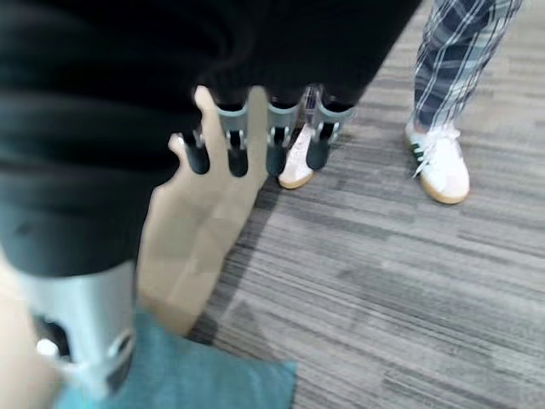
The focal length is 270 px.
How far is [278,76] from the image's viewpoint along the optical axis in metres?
0.077

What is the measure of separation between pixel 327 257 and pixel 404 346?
0.227m

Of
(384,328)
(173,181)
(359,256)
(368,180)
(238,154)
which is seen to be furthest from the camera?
(368,180)

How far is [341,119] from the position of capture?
0.416ft

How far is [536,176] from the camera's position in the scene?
2.019ft

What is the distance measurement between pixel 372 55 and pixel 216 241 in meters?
0.508

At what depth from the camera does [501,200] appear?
61.0 cm

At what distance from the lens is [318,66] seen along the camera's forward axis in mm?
74

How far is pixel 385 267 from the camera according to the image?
0.601m

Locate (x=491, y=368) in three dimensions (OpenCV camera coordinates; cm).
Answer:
(41.5, 26.9, 47.5)

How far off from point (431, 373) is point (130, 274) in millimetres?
611

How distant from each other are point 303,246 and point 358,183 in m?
0.232

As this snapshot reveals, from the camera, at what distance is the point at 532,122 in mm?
683

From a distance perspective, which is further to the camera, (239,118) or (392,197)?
(392,197)

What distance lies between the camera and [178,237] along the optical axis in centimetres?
44.8

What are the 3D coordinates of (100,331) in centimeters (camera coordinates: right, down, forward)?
(-3.9, 2.8, 6.6)

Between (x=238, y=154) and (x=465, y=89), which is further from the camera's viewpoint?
(x=465, y=89)

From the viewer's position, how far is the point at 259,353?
57.1cm

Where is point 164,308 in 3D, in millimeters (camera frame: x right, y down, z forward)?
(-161, 155, 459)

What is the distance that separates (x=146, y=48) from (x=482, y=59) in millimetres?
673

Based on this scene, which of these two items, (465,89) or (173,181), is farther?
(465,89)

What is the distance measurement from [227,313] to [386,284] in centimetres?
36.1

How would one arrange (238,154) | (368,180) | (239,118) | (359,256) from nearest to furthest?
(239,118), (238,154), (359,256), (368,180)
